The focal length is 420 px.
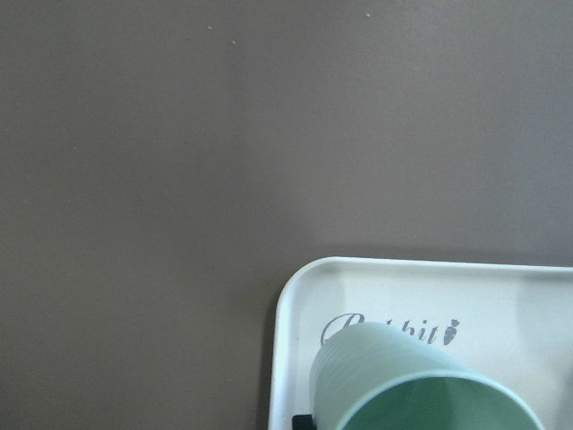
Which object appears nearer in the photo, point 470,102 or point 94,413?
point 94,413

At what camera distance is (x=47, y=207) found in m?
0.25

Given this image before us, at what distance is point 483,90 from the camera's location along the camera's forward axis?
268 mm

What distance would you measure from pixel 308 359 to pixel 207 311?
0.07 metres

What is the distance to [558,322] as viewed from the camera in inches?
10.57

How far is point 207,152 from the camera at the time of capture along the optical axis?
254 mm

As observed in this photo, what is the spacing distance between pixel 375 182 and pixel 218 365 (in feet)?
0.49

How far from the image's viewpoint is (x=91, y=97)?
0.816 feet

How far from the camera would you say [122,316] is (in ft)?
0.81

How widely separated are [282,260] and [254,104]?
0.10 metres

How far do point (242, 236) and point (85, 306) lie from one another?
0.10 m

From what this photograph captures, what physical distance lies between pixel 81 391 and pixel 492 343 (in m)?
0.25

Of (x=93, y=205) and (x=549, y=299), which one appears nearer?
(x=93, y=205)

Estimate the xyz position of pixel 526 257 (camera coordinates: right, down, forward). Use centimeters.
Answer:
(15.5, 2.6, 26.9)

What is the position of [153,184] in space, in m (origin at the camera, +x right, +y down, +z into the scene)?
(-0.080, -0.020, 0.251)

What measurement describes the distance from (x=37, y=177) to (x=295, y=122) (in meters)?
0.16

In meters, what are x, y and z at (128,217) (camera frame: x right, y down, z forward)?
(-0.095, 0.000, 0.249)

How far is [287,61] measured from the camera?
25.9cm

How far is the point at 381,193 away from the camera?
26.2 cm

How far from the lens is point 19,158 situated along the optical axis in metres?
0.24
